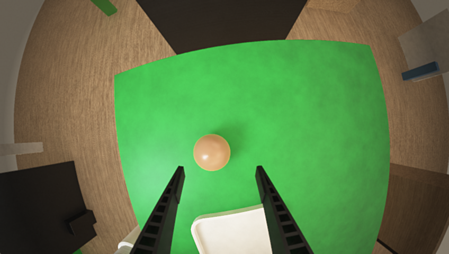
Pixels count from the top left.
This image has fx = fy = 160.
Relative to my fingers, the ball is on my left.
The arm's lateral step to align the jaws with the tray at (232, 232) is 21 mm to the right.
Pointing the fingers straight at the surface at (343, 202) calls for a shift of 266 mm to the right and 172 mm down.
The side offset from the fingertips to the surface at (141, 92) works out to 153 mm to the left.
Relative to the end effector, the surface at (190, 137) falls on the left.
